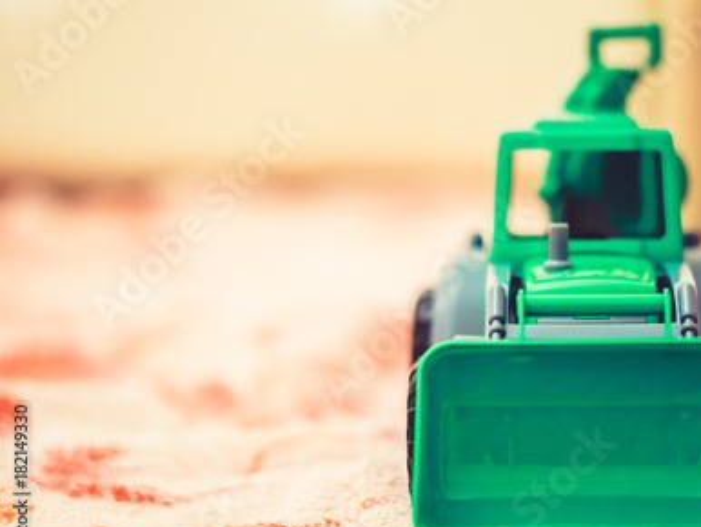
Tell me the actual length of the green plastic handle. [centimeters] 2.9
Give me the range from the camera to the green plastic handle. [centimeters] 58.0
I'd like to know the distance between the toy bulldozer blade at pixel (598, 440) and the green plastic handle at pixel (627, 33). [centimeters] 20.4
